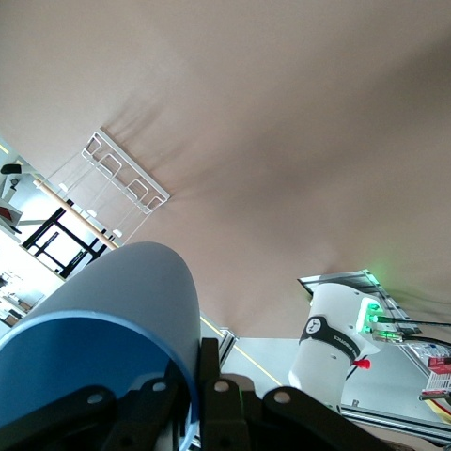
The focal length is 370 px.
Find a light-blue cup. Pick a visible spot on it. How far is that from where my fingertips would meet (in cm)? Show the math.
Where the fingertips would meet: pixel (200, 359), depth ≈ 16.4 cm
Light-blue cup: pixel (122, 318), depth ≈ 11.5 cm
Forward = object depth − fingertip depth = 11.5 − 16.4 = -4.9 cm
Right of the fingertips ≈ -2.1 cm
Down from the fingertips ≈ -3.0 cm
Distance = √(forward² + right² + down²) = √((-4.9)² + (-2.1)² + (-3.0)²) = 6.1 cm
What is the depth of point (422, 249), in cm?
62.4
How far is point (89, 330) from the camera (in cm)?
19.2
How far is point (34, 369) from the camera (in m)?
0.155
